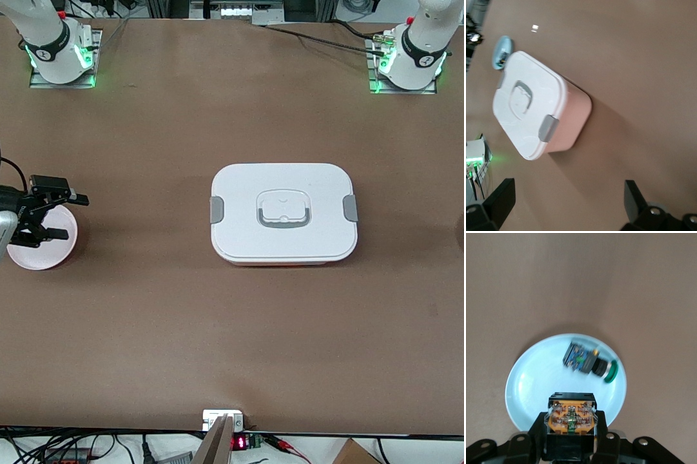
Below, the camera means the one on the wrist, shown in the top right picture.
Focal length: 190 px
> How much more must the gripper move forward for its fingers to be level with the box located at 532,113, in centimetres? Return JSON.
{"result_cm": 34.2}
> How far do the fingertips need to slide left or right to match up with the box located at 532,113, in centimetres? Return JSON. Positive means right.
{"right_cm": -12.4}
